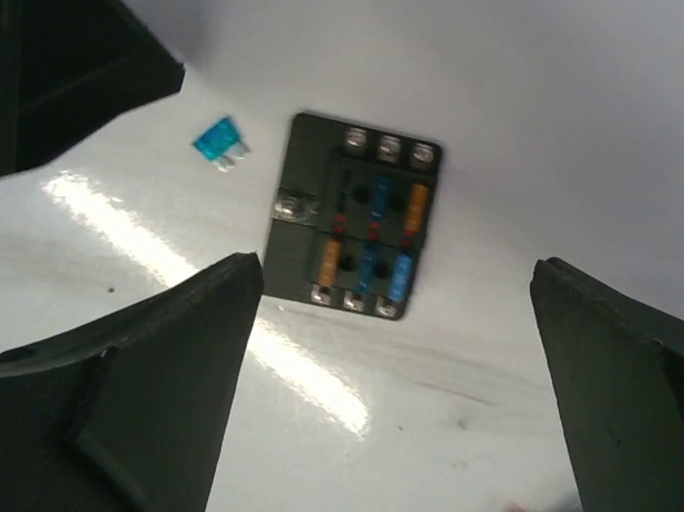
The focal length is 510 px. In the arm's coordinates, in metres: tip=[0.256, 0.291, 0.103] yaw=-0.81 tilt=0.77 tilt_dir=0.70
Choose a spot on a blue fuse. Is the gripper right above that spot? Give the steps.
Blue fuse: at (223, 146)
Where the gripper would land: (383, 229)
Offset right in the picture ≈ -0.071 m
Offset up in the picture ≈ 0.036 m
Picture right, in the arm's axes = (cos(yaw), sin(yaw)) = (cos(-0.81), sin(-0.81)) = (0.689, -0.724)
Picture up, in the arm's axes = (-sin(yaw), cos(yaw)) = (0.724, 0.689)
Move = offset right × picture right + offset up × picture up = -0.071 × (0.689, -0.724) + 0.036 × (0.724, 0.689) = (-0.023, 0.076) m
Target = tip + move = (0.256, 0.291) + (-0.023, 0.076) = (0.233, 0.367) m
Distance to move = √((-0.023)² + 0.076²) = 0.079 m
Lined up (within 0.02 m)? 0.079 ≥ 0.02, so no
